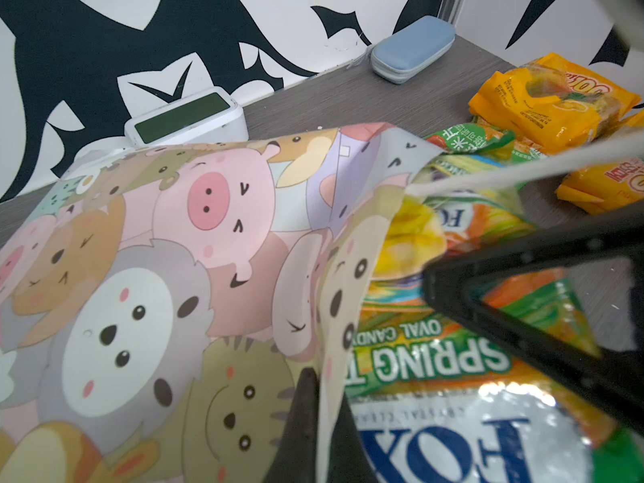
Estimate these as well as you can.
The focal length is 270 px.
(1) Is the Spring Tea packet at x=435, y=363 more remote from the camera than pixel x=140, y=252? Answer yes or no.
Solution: No
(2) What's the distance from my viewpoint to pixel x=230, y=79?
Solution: 16.3 in
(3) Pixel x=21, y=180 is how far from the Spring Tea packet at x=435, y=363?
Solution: 19.9 in
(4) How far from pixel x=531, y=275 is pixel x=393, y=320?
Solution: 1.9 in
